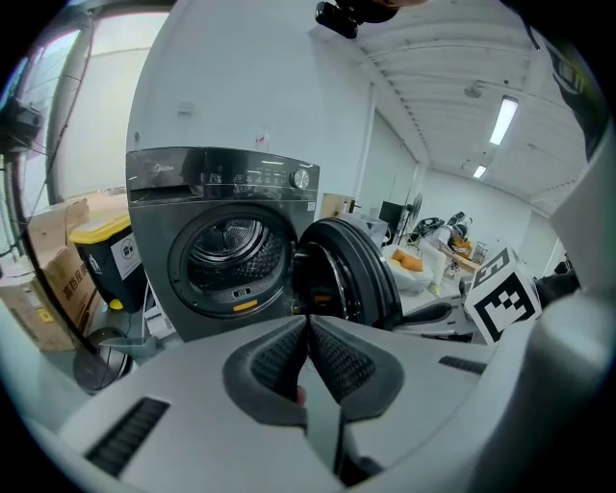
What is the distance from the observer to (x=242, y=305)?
56.6 centimetres

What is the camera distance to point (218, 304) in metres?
0.52

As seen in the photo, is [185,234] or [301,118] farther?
[301,118]

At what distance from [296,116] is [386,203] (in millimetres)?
2343

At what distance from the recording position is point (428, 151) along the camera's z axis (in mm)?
3245

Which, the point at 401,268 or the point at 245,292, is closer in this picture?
the point at 245,292

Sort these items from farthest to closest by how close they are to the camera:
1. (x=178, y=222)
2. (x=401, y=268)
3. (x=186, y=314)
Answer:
(x=401, y=268) > (x=186, y=314) > (x=178, y=222)

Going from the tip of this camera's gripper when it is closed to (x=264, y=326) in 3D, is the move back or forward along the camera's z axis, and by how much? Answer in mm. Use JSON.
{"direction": "back", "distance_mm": 23}

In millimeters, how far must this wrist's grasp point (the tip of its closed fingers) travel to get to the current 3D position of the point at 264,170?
412

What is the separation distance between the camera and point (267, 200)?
43.9 cm

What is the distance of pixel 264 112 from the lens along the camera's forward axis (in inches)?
36.12

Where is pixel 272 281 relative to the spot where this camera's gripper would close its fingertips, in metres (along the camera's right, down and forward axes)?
(-0.167, 0.131, 0.549)

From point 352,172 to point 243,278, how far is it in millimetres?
1914

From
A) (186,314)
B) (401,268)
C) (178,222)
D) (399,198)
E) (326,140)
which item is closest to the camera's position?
(178,222)

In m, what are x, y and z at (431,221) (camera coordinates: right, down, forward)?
(2.117, -0.344, 2.021)

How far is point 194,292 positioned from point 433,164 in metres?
6.62

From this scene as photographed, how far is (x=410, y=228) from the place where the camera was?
10.370ft

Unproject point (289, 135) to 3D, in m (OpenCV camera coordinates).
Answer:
(-0.159, -0.962, 1.134)

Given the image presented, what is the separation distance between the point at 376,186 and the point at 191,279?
319.7 cm

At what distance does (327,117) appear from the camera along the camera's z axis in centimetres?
127.7

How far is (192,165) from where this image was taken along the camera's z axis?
27.7 centimetres

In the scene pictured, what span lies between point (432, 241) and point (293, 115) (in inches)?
102.85

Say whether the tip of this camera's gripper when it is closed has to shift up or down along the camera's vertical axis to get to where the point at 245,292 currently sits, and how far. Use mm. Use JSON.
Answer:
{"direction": "down", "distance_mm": 167}

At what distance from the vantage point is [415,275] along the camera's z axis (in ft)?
5.80

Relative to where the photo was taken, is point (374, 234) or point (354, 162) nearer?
point (374, 234)

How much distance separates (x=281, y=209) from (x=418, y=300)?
2191 mm

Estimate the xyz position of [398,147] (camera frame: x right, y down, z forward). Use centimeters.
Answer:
(221.2, -227.4, 280.1)
